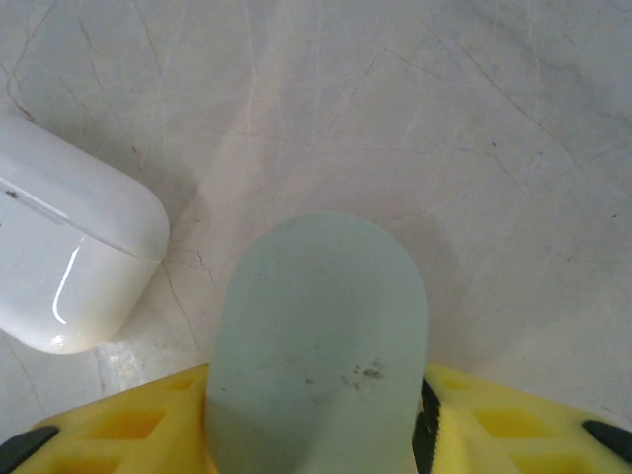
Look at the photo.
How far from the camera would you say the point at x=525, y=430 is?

It's 6.9 cm away.

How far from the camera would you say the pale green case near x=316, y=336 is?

It's 7.2 cm away.

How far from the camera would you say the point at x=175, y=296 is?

It's 10.0 cm away.

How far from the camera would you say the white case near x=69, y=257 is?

It's 8.3 cm away.

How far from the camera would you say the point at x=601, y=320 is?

It's 9.3 cm away.

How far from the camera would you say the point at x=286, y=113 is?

It's 10.5 cm away.

